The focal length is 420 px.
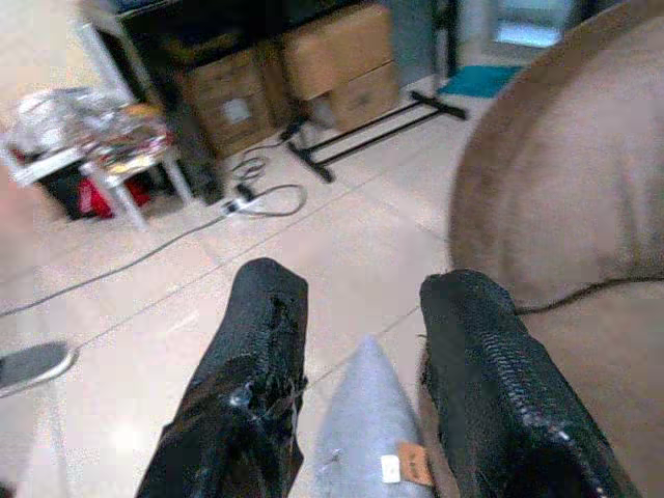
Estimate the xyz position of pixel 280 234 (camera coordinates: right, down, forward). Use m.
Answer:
(-0.168, -0.033, 1.377)

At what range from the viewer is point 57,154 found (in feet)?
5.162

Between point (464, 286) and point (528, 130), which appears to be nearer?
point (464, 286)

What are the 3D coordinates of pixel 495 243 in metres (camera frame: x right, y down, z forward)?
(0.194, -0.002, 0.504)

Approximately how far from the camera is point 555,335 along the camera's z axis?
0.530m

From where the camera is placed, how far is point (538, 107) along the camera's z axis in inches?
18.77

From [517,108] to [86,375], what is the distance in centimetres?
119.8

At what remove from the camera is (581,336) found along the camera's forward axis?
0.521 meters

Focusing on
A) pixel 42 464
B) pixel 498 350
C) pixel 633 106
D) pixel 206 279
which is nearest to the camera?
pixel 498 350

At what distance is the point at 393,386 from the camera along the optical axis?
56.8 cm

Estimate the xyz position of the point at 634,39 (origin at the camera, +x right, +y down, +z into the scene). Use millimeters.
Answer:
(331, -226, 467)

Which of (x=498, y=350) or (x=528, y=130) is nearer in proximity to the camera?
(x=498, y=350)

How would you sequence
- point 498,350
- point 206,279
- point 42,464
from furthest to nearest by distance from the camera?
point 206,279
point 42,464
point 498,350

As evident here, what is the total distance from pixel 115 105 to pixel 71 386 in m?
0.913

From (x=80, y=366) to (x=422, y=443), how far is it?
1.031m

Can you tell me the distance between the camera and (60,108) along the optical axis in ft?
4.703

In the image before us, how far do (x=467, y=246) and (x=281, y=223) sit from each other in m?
0.955

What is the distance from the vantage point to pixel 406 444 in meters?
0.497

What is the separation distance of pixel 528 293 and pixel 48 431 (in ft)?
3.739

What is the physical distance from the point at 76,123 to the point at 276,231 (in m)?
0.749

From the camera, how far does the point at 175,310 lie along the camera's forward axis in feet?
4.043

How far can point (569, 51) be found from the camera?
49.2 centimetres

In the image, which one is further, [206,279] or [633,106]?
[206,279]
